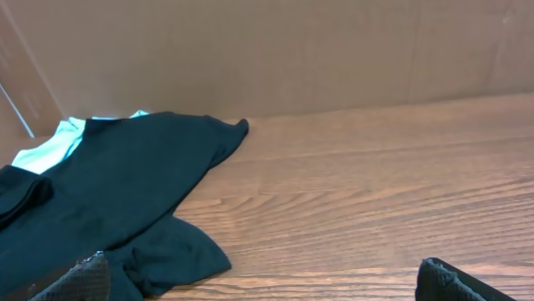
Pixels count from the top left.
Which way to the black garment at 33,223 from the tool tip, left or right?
Left
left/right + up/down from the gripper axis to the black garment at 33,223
Left 9.4 inches, down 5.3 inches
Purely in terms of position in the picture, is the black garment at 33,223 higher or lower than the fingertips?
Higher
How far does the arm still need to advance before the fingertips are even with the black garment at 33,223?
7.5 inches
